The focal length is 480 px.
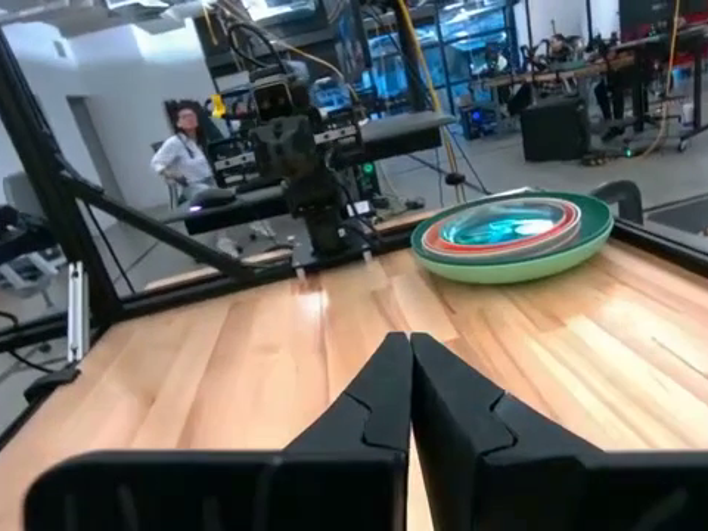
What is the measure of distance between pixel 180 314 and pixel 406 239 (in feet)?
1.16

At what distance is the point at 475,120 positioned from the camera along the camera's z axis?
5.01 meters

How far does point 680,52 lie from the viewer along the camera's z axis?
3.38 meters

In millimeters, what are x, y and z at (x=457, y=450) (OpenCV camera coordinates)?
(15, 27, 70)

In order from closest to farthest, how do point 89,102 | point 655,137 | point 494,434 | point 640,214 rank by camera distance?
1. point 494,434
2. point 640,214
3. point 655,137
4. point 89,102

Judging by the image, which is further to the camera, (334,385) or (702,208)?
(702,208)

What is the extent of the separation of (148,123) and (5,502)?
4974 mm

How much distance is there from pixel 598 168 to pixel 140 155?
4.21 meters

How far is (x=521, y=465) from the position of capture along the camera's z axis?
0.168 feet

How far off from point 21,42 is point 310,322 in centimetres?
491.7

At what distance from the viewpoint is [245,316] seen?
2.101ft

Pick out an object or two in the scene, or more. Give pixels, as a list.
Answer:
- person (183, 148)

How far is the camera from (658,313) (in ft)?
1.38

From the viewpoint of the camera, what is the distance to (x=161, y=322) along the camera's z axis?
2.277ft

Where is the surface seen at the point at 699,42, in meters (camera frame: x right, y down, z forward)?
(2.461, -1.588, 3.283)

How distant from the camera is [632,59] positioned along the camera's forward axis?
11.222ft

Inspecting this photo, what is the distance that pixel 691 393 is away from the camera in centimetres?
32.3

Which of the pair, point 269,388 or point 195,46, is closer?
point 269,388
